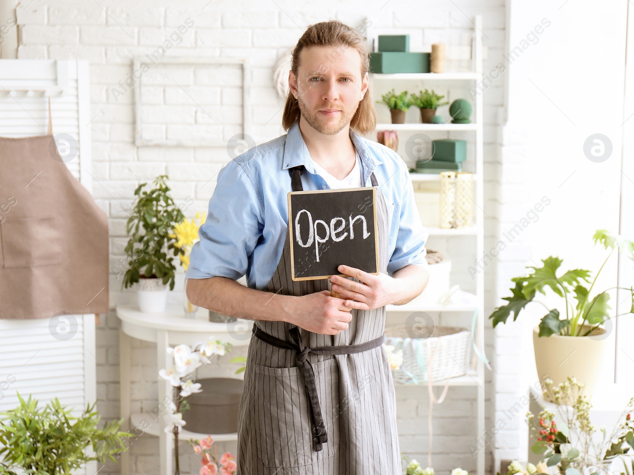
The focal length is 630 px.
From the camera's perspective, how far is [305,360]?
142 cm

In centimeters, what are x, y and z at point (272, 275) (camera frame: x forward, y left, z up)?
(144, 10, -9)

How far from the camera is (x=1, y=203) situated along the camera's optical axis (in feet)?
8.56

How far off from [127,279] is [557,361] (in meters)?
1.86

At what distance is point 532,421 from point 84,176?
2.04 meters

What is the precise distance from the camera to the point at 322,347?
1435mm

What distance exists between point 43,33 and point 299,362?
2328mm

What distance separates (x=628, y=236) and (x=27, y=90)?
105 inches

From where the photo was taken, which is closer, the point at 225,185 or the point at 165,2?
the point at 225,185

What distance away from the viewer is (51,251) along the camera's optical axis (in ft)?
8.83

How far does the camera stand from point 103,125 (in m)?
3.02

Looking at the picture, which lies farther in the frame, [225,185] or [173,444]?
[173,444]

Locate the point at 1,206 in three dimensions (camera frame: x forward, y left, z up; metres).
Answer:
(2.61, 1.29, 0.13)

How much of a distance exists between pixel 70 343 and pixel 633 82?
2.71 m

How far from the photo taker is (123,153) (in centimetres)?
304

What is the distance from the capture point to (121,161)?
305 cm

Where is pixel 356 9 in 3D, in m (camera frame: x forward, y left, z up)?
(2.97, -0.19, 1.08)

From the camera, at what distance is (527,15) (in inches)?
111

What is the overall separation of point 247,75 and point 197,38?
0.95 ft

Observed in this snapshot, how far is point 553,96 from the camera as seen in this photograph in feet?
9.43
